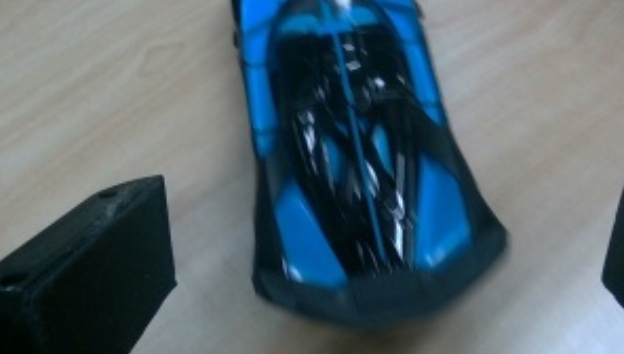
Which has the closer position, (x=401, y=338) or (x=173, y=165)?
(x=401, y=338)

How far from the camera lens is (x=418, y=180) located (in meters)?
0.118

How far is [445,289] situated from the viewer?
109 mm

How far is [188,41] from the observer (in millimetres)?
191

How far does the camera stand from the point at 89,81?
18.7cm

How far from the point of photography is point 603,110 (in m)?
0.163

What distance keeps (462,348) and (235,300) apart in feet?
0.242

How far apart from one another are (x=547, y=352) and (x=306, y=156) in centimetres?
9.6

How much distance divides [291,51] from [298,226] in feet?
0.176

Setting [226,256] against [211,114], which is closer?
[226,256]

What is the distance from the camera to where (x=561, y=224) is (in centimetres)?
14.9

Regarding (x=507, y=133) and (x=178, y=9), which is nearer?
(x=507, y=133)

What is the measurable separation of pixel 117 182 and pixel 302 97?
0.081m

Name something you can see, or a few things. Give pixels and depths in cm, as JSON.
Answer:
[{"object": "blue toy car", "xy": [353, 127], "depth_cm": 12.3}]

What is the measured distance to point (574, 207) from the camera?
5.94 inches

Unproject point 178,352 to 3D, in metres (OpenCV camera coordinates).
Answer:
(-0.042, 0.055, 0.146)

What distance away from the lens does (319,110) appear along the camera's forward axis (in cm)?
12.7

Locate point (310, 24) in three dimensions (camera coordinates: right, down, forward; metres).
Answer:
(0.000, -0.046, 0.138)
